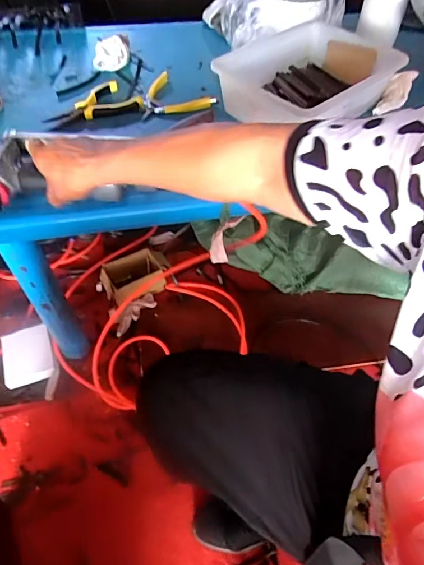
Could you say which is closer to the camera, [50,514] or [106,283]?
[50,514]

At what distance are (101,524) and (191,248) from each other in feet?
2.287

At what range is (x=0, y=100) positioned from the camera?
0.692 meters

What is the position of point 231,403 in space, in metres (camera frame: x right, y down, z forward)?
(0.022, 0.132, 0.453)

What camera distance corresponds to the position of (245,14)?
80.2 cm

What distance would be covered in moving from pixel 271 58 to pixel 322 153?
507 millimetres

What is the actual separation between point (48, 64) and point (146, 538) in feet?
2.932

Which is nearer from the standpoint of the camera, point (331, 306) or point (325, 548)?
point (325, 548)

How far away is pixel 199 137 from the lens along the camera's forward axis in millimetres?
387

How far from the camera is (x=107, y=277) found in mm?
1007

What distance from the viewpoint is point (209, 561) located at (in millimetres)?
727

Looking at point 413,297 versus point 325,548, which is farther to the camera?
point 325,548

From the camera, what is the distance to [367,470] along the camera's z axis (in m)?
0.394

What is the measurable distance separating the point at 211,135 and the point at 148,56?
51.4 centimetres

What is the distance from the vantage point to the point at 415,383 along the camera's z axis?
0.272m

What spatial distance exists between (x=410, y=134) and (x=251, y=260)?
809mm

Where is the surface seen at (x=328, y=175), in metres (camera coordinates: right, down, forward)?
(0.085, -0.078, 0.302)

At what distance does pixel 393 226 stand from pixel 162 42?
0.733 meters

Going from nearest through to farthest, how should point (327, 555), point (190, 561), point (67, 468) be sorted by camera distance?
point (327, 555) → point (190, 561) → point (67, 468)

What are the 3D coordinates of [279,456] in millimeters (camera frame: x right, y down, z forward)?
(70, 180, 430)

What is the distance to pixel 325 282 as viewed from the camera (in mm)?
1062

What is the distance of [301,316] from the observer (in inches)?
39.77

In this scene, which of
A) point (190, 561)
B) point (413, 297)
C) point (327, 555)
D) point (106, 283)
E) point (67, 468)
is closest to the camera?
point (413, 297)
